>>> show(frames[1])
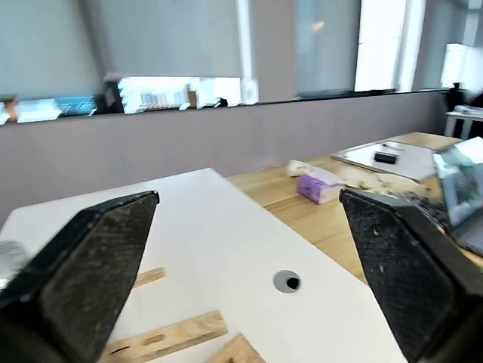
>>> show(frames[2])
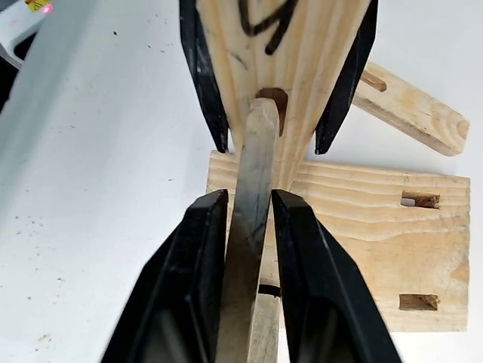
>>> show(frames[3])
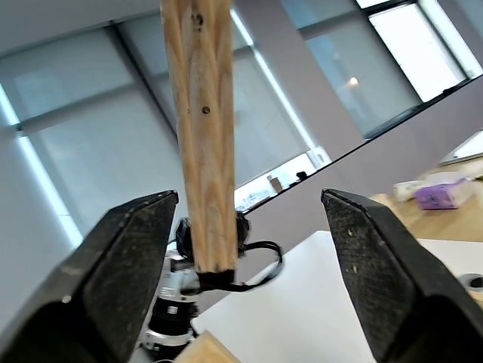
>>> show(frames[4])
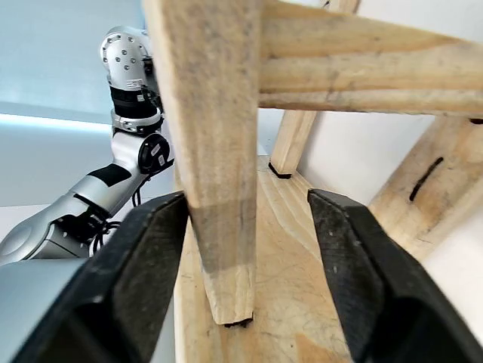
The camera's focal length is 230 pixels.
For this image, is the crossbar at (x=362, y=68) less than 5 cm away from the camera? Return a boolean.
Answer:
false
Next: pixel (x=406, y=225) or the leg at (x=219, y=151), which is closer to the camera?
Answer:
leg at (x=219, y=151)
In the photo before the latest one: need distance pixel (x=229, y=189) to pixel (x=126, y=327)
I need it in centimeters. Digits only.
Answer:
9.7
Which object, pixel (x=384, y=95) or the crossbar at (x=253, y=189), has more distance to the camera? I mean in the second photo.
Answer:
pixel (x=384, y=95)
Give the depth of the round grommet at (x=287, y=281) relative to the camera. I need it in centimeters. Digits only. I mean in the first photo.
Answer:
46.5
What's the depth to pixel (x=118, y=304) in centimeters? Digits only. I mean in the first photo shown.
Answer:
7.2
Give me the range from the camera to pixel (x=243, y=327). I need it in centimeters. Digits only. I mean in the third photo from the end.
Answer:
7.4
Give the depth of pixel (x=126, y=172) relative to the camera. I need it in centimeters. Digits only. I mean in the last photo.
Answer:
34.6
